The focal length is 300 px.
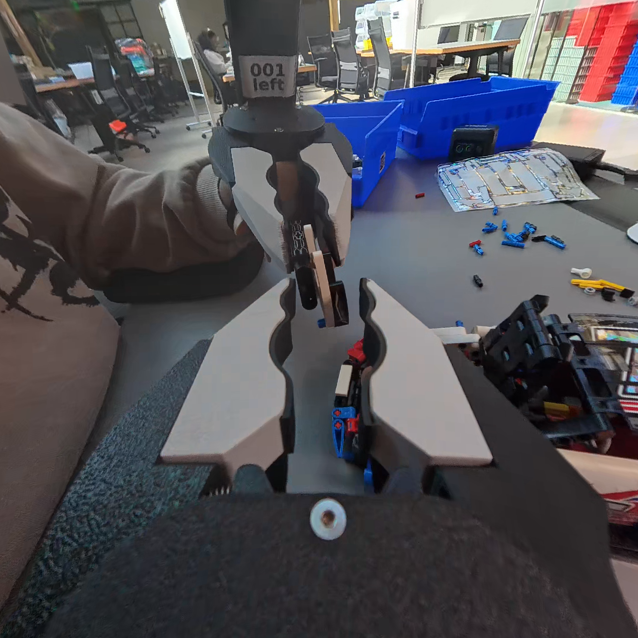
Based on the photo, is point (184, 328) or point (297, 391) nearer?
point (297, 391)

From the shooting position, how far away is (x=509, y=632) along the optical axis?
0.129 feet

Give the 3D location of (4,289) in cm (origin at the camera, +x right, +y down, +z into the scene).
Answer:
(-21.0, -2.0, 21.0)

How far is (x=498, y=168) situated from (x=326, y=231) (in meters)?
0.47

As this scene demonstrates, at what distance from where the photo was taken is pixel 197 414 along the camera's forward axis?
0.240ft

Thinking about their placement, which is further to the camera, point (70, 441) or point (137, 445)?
point (70, 441)

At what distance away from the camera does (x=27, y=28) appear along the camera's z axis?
14.340ft

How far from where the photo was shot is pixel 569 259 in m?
0.31

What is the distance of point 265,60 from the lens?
198 mm

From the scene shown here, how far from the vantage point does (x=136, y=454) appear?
65 millimetres

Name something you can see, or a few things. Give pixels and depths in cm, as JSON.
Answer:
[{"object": "sticker sheet", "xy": [511, 179], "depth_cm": 45.0}]

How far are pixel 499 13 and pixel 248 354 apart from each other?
346.0 cm

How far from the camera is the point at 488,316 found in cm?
26.9

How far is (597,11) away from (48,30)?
738.1 cm

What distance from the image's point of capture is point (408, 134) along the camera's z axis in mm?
592

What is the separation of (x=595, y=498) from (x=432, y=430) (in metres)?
0.11

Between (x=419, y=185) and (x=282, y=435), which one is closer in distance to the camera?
(x=282, y=435)

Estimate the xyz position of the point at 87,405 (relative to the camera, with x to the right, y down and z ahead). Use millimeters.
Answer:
(-164, 61, 223)
